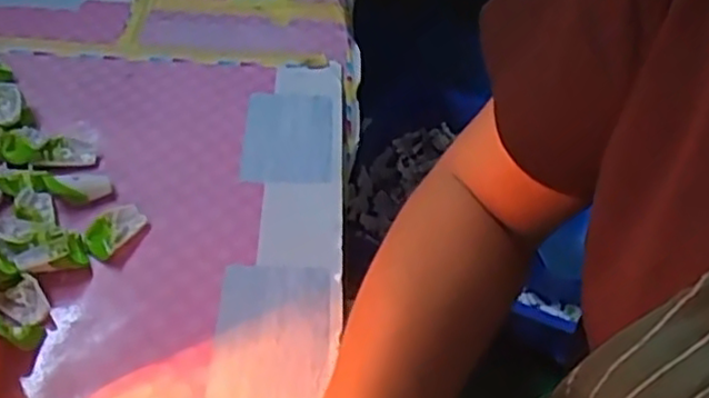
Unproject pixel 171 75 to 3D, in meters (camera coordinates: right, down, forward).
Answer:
(-0.157, -0.107, 0.644)

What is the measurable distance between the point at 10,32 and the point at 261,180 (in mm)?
288

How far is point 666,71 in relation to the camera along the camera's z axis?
24.4 cm

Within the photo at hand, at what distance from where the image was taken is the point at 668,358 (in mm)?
236

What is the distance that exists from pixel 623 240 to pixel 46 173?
15.99 inches

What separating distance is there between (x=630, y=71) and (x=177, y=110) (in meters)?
0.416

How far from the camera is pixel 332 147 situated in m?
0.594

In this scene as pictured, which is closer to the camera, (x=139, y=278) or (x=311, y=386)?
(x=311, y=386)

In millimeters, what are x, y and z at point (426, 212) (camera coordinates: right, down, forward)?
(37, 7, 391)

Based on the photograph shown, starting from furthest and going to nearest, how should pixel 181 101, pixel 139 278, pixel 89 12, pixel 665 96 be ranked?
pixel 89 12 → pixel 181 101 → pixel 139 278 → pixel 665 96

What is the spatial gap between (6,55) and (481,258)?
47.0 centimetres

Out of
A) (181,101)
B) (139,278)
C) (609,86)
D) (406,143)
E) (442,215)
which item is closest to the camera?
(609,86)

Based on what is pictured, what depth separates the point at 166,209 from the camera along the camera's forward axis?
1.727ft

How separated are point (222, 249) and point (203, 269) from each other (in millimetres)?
21

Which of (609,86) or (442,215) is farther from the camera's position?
(442,215)

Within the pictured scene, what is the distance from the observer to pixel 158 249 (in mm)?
498

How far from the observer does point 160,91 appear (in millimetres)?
625

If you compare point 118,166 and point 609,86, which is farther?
point 118,166

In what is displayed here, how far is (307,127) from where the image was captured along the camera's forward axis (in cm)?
60.6

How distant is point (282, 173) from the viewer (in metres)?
0.566

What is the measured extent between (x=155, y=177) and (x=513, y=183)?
0.296 meters

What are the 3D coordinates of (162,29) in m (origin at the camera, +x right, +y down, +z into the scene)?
(-0.173, -0.153, 0.675)

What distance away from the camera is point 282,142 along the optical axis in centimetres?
58.7
